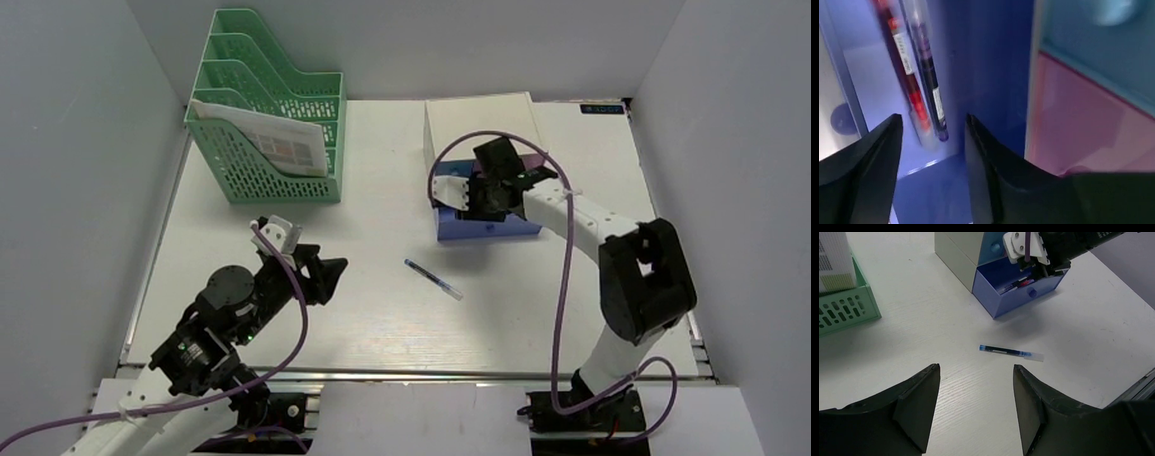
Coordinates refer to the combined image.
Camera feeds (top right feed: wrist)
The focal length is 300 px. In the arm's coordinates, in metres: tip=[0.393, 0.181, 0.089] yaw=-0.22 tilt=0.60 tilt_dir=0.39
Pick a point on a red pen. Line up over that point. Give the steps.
Red pen: at (901, 65)
Going straight down, the gripper lands at: (883, 61)
Offset right in the image ~ 0.012 m
Offset up in the image ~ -0.005 m
Image right, in the arm's axes = (cos(yaw), sin(yaw)) = (cos(-0.22), sin(-0.22)) = (0.976, -0.218)
Image up, in the arm's axes = (-sin(yaw), cos(yaw)) = (0.218, 0.976)
Move = offset right * image right + offset up * image up = 0.012 * (0.976, -0.218) + (-0.005) * (0.218, 0.976) = (0.011, -0.007) m
Goal = tip + move = (0.393, 0.181) + (0.011, -0.007) = (0.404, 0.174) m
Distance to move = sqrt(0.011**2 + (-0.007)**2) = 0.013 m
Already lined up (within 0.02 m)? 0.013 < 0.02, so yes
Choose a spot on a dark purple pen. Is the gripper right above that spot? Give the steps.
Dark purple pen: at (926, 73)
Going straight down, the gripper lands at: (883, 61)
Offset right in the image ~ 0.030 m
Offset up in the image ~ -0.014 m
Image right, in the arm's axes = (cos(yaw), sin(yaw)) = (cos(-0.22), sin(-0.22)) = (0.976, -0.218)
Image up, in the arm's axes = (-sin(yaw), cos(yaw)) = (0.218, 0.976)
Move = offset right * image right + offset up * image up = 0.030 * (0.976, -0.218) + (-0.014) * (0.218, 0.976) = (0.026, -0.020) m
Goal = tip + move = (0.393, 0.181) + (0.026, -0.020) = (0.419, 0.161) m
Distance to move = sqrt(0.026**2 + (-0.020)**2) = 0.033 m
Lined up (within 0.02 m)? 0.033 >= 0.02, so no
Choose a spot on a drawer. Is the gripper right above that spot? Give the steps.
Drawer: at (953, 197)
Going straight down, the gripper lands at: (883, 61)
Offset right in the image ~ 0.035 m
Offset up in the image ~ -0.118 m
Image right, in the arm's axes = (cos(yaw), sin(yaw)) = (cos(-0.22), sin(-0.22)) = (0.976, -0.218)
Image up, in the arm's axes = (-sin(yaw), cos(yaw)) = (0.218, 0.976)
Move = offset right * image right + offset up * image up = 0.035 * (0.976, -0.218) + (-0.118) * (0.218, 0.976) = (0.008, -0.123) m
Goal = tip + move = (0.393, 0.181) + (0.008, -0.123) = (0.401, 0.058) m
Distance to move = sqrt(0.008**2 + (-0.123)**2) = 0.123 m
Lined up (within 0.02 m)? 0.123 >= 0.02, so no
